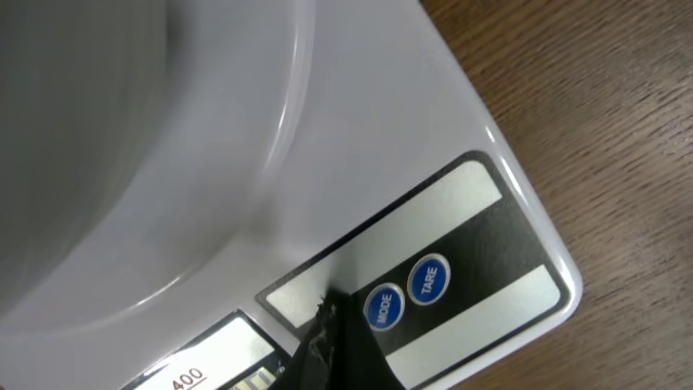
Q1. In this picture, how far from the camera is the surface at <380, 154>?
A: 0.182 m
B: 0.273 m
C: 0.081 m
D: 0.122 m
A1. C

Q2. How far is the surface at <649, 104> from where the picture was taken?
A: 0.149 m
B: 0.066 m
C: 0.099 m
A2. C

Q3. Distance from the surface at <649, 104> to the surface at <224, 135>?
A: 0.116 m
B: 0.197 m
A3. A

Q4. what depth is the surface at <657, 40> at
A: 0.095 m
B: 0.045 m
A4. A

Q5. Compute the depth of the surface at <269, 211> in camera coordinates.
A: 0.476 m
B: 0.085 m
C: 0.268 m
D: 0.151 m
A5. B

Q6. Need depth of the surface at <525, 23> from the camera.
A: 0.045 m
B: 0.021 m
C: 0.095 m
D: 0.200 m
A6. C

